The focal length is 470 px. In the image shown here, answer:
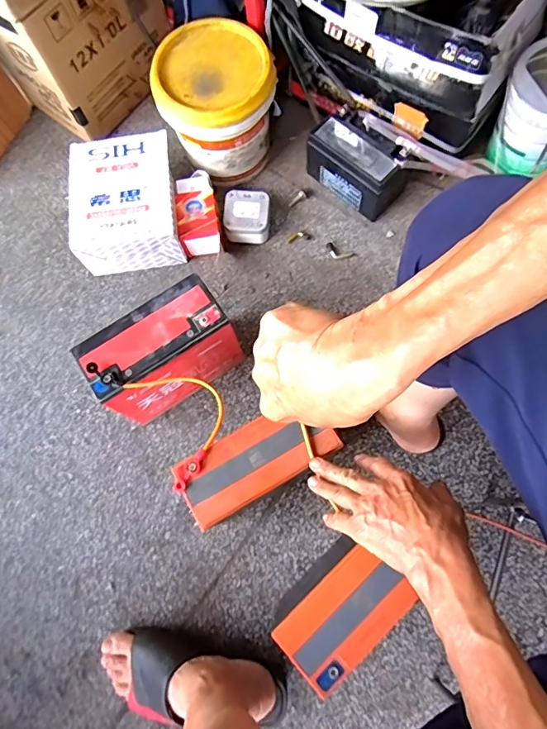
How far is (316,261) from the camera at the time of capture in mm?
749

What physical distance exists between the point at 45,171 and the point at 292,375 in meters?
0.755

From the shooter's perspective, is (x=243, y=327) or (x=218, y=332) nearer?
(x=218, y=332)

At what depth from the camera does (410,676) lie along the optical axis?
59.0 centimetres

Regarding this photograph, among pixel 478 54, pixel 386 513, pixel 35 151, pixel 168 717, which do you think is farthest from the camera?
pixel 35 151

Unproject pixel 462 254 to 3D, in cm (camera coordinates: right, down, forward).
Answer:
(9.0, -5.2, 22.2)

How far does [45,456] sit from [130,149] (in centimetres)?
48.3

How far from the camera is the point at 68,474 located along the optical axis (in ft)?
2.233

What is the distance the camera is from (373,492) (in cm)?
42.4

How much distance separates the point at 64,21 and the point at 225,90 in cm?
24.4

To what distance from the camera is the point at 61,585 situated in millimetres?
638

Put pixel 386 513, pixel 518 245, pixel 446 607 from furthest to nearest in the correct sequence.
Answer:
pixel 386 513 → pixel 446 607 → pixel 518 245

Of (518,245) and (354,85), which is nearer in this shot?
(518,245)

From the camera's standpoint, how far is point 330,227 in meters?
0.764

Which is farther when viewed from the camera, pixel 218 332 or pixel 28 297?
pixel 28 297

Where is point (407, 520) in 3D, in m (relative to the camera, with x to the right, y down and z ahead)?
(0.112, 0.130, 0.390)

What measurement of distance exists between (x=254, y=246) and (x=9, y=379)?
438 mm

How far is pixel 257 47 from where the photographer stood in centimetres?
65.0

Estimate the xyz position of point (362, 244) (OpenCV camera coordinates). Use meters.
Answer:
(0.144, -0.195, 0.754)

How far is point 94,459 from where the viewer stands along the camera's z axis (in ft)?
2.247

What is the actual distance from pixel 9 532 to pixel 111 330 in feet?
1.152

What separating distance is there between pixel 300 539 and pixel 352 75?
2.251 feet

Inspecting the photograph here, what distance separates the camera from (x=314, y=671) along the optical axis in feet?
1.482
